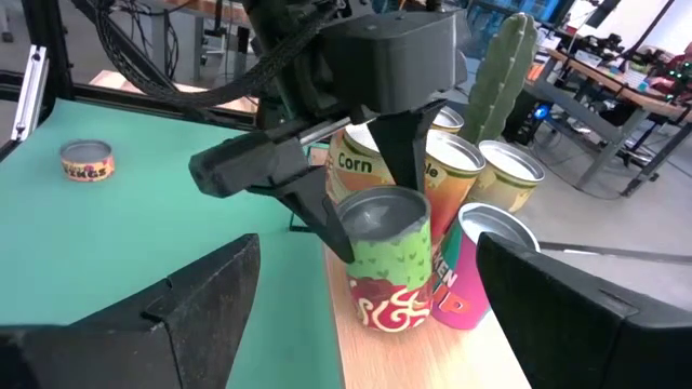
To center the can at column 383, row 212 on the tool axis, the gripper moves 1.7 centimeters to the right and 4.4 centimeters down.
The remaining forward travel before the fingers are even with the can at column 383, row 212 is 13.0 centimeters.
